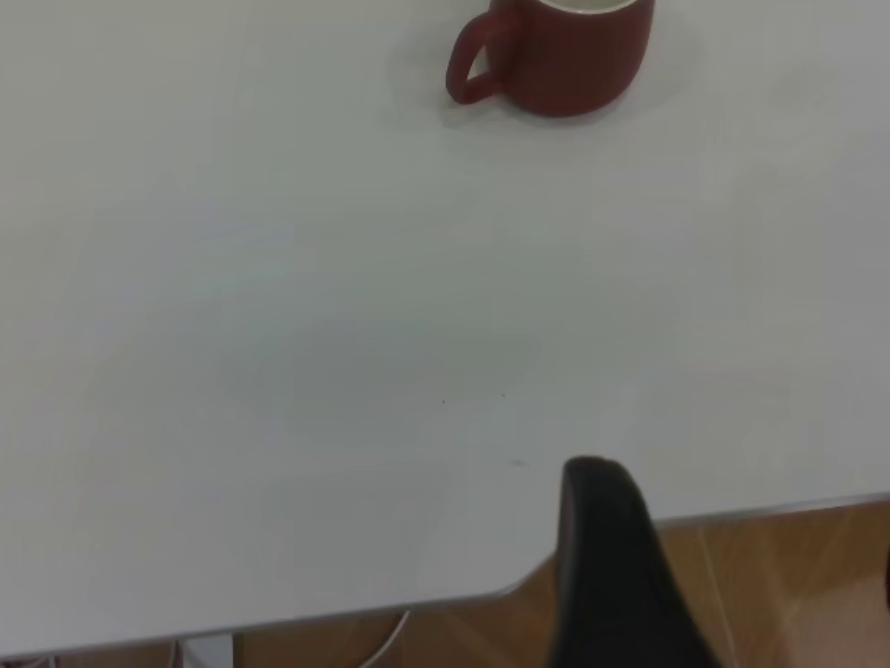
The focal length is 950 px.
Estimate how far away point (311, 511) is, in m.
0.462
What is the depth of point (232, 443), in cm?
47.7
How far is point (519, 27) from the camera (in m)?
0.511
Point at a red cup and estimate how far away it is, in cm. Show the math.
Position in the image: (564, 30)
Opposite edges: (489, 5), (649, 28)
Span in pixels = sqrt((649 - 489)^2 + (28 - 5)^2) = 162 px
True span ≈ 8.7 cm
Depth = focal length * true span / span in pixels = 950 * 8.7 / 162 = 51.0 cm
